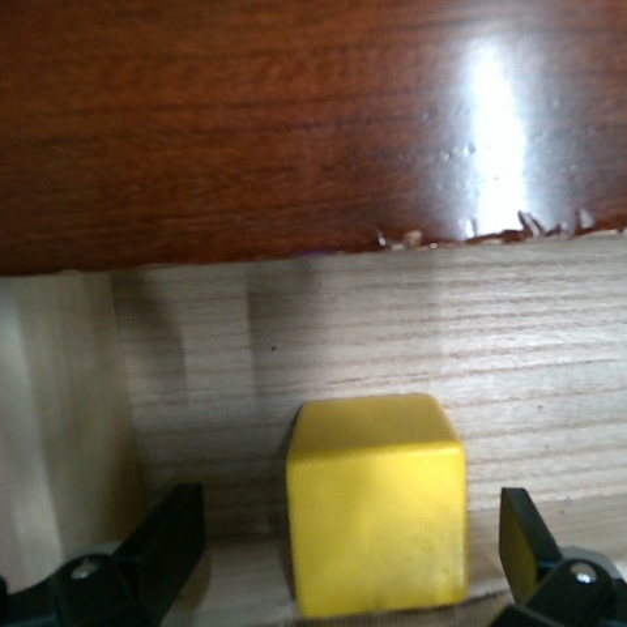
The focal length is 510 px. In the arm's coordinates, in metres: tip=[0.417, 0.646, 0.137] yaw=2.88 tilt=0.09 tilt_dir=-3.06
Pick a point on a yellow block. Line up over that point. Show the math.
Yellow block: pixel (376, 503)
Going straight down, the gripper lands at: (356, 499)
Gap right in the picture ≈ 0.005 m
Gap up in the picture ≈ 0.010 m
Picture right, in the arm's axes = (cos(yaw), sin(yaw)) = (cos(2.88), sin(2.88)) = (-0.966, 0.259)
Picture up, in the arm's axes = (-sin(yaw), cos(yaw)) = (-0.259, -0.966)
Move = gap right × picture right + gap up × picture up = 0.005 × (-0.966, 0.259) + 0.010 × (-0.259, -0.966) = (-0.007, -0.008) m
Goal = tip + move = (0.417, 0.646) + (-0.007, -0.008) = (0.410, 0.638) m
Distance to move = √((-0.007)² + (-0.008)²) = 0.011 m
Lined up before the move (within 0.02 m)? 0.011 < 0.02, so yes
